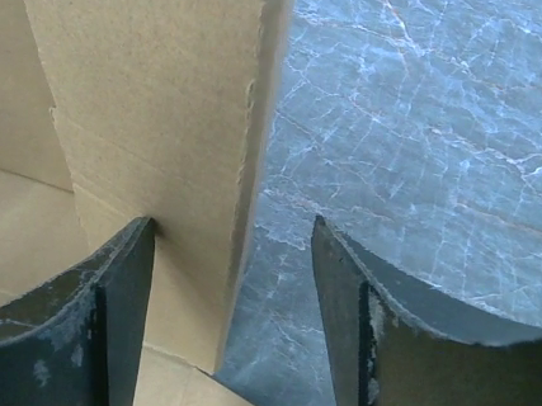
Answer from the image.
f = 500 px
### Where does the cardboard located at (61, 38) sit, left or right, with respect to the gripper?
left

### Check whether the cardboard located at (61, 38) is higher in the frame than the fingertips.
yes

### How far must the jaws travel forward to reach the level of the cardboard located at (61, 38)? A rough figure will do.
around 2 cm

